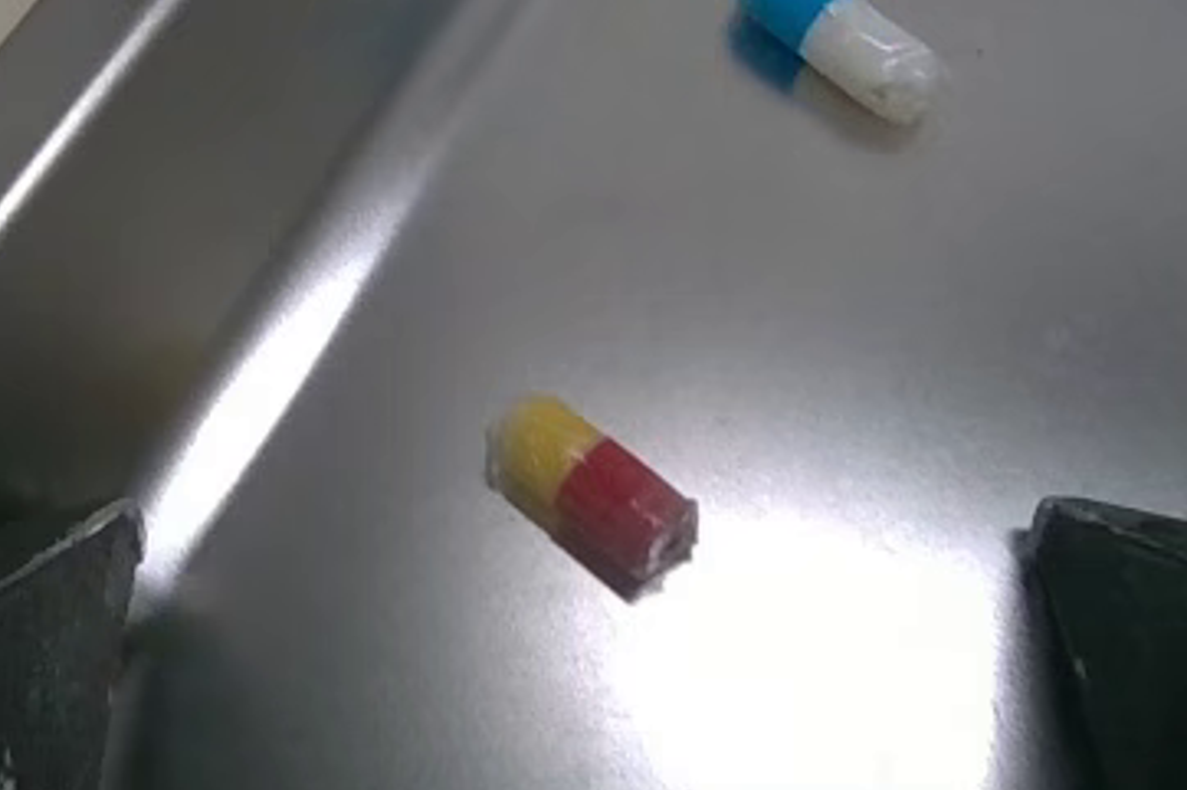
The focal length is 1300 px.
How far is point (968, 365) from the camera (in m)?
0.113
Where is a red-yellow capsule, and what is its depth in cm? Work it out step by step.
Location: (555, 467)
Opposite edges: (498, 420), (679, 562)
Span in the image = √((679 − 498)² + (562 − 420)²) = 230 px
Actual span ≈ 1.9 cm
Depth = focal length × actual span / span in the image = 1300 × 1.9 / 230 = 10.7 cm
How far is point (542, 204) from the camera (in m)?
0.123
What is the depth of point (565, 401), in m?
0.114
